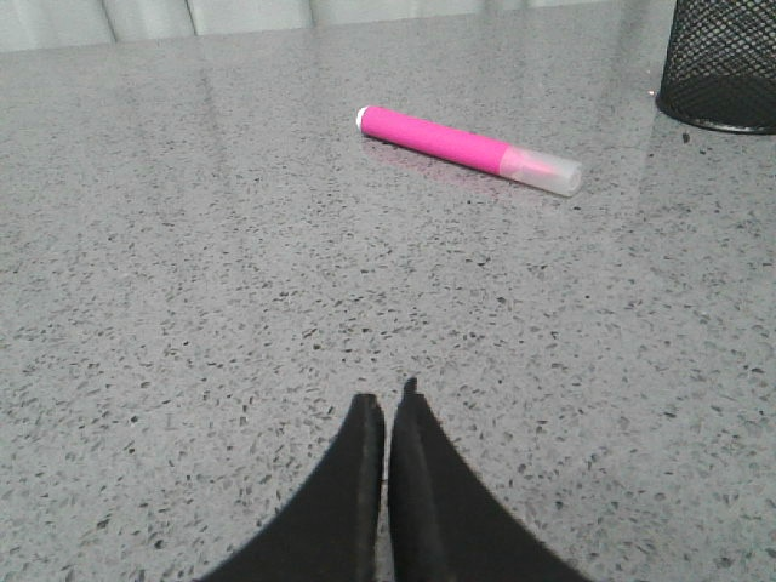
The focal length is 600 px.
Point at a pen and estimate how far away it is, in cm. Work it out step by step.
Position in the image: (467, 148)
Edge pixels: (463, 165), (473, 134)
Size in pixels = √((473 − 463)² + (165 − 134)²) = 33 px
Real size ≈ 1.5 cm
Depth = focal length × real size / size in pixels = 600 × 1.5 / 33 = 27.3 cm
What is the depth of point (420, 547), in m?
0.068
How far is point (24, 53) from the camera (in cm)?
53.0
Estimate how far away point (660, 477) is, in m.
0.151
